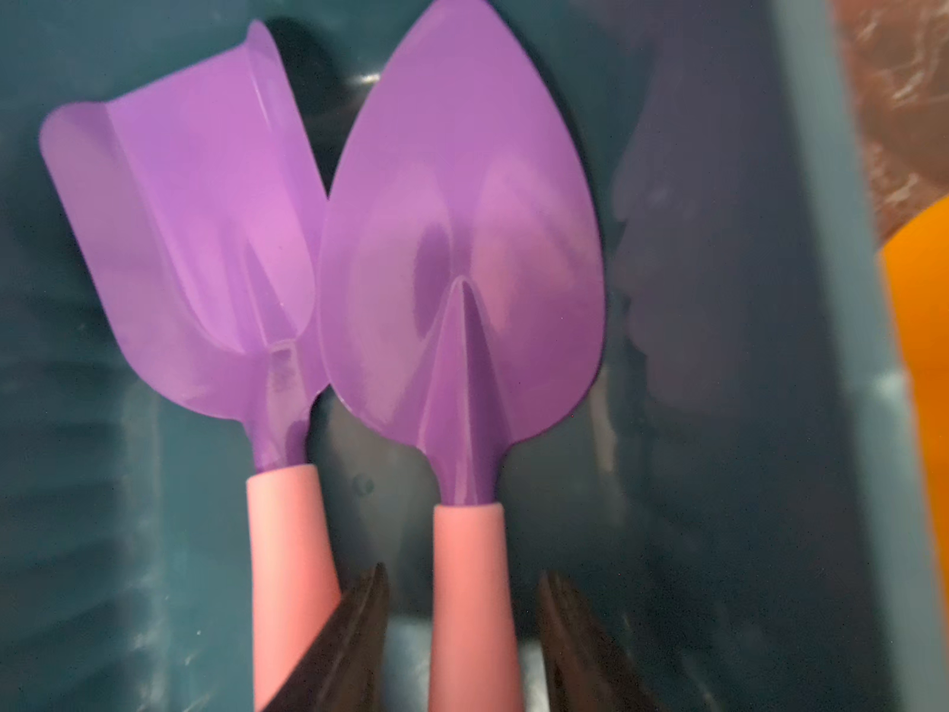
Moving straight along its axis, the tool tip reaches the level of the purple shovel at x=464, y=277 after 3.2 centimeters.
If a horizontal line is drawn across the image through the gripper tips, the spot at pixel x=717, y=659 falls below it.
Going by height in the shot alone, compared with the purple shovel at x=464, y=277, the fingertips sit lower.
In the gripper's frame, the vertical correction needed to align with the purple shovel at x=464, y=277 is 6.1 centimeters up.
